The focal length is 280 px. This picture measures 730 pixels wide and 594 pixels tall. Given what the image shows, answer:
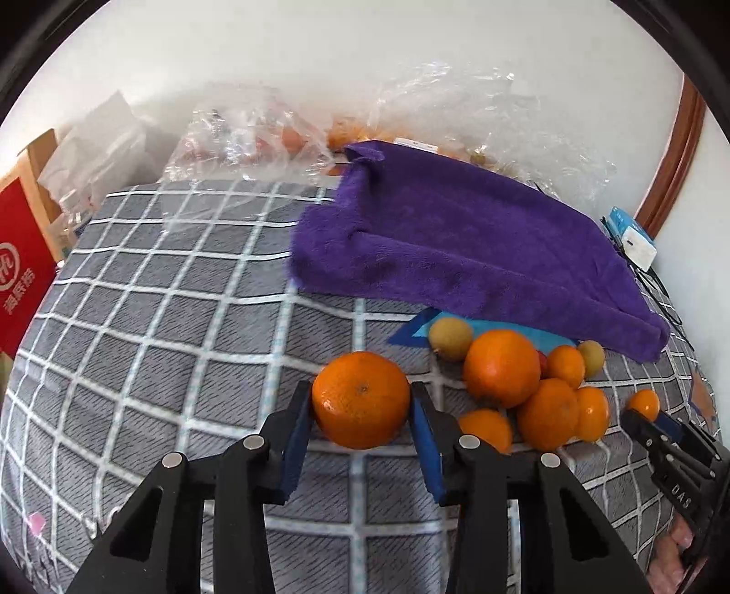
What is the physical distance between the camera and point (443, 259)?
15.3cm

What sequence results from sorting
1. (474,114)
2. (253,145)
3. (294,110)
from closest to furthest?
(253,145) < (294,110) < (474,114)

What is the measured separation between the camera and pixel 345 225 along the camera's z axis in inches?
5.90

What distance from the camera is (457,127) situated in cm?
32.3

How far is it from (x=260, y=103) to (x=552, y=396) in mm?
377

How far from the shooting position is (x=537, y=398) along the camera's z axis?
0.392 feet

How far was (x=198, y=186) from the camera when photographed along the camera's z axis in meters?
0.216

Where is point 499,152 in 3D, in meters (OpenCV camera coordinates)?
(0.207, -0.246, 0.328)

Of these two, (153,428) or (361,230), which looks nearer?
(153,428)

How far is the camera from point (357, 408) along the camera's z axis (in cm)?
9.4

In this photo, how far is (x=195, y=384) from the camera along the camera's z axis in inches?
4.81

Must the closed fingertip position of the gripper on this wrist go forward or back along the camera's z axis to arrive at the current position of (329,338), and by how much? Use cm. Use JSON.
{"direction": "forward", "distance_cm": 1.9}

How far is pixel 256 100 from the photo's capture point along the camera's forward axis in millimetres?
237

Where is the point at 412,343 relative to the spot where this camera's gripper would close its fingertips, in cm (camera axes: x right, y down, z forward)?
(3.0, -2.0, 2.7)

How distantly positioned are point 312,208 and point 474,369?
12.4cm

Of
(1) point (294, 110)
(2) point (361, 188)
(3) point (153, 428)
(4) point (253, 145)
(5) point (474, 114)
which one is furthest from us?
(5) point (474, 114)

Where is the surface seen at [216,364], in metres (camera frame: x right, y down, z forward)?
(-0.075, 0.024, 0.131)

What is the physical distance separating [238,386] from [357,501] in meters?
0.077

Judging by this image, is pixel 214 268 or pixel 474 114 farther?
pixel 474 114

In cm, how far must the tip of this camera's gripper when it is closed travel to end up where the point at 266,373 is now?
4.6

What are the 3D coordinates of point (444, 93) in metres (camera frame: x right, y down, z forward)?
(0.119, -0.315, 0.290)

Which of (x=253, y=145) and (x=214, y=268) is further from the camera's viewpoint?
(x=253, y=145)

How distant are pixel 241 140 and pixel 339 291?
20.9cm

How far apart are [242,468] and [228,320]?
0.348ft

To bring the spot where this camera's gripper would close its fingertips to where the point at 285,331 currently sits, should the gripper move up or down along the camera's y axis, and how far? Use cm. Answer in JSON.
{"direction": "up", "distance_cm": 2.8}

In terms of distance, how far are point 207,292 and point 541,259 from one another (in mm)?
288

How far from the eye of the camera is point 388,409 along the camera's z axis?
9.7cm
